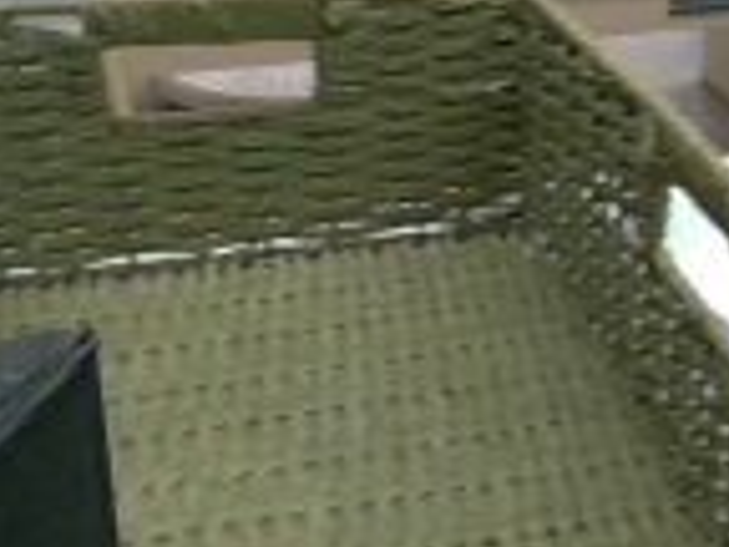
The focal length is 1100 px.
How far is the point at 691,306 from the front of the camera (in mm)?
317

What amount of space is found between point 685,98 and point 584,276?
1.879 m

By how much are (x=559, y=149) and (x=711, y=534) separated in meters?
0.162

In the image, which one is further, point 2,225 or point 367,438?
point 2,225

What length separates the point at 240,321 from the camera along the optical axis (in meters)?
0.440

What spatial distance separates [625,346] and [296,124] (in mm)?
166

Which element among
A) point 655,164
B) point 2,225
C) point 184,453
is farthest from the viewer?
point 2,225

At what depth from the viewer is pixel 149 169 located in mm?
459

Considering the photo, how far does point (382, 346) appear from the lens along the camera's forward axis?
0.419 m

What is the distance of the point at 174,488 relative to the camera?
358mm

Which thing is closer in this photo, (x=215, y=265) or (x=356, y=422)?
(x=356, y=422)

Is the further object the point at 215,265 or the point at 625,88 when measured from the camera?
the point at 215,265

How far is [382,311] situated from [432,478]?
0.102 meters

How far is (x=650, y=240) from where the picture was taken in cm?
34.0

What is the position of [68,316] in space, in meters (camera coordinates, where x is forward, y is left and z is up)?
(0.448, 0.115, -0.017)

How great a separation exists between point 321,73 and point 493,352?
13.3 centimetres

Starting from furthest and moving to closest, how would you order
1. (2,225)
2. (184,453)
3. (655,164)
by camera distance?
(2,225), (184,453), (655,164)

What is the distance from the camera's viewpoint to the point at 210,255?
47.8cm

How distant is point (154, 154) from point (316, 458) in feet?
0.513

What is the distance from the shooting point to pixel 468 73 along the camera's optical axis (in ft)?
1.492

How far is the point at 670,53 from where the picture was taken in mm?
2278

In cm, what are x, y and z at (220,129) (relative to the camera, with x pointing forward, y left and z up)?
(45.4, 5.7, 5.8)

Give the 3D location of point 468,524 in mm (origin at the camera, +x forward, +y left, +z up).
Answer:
(335, -33, -77)
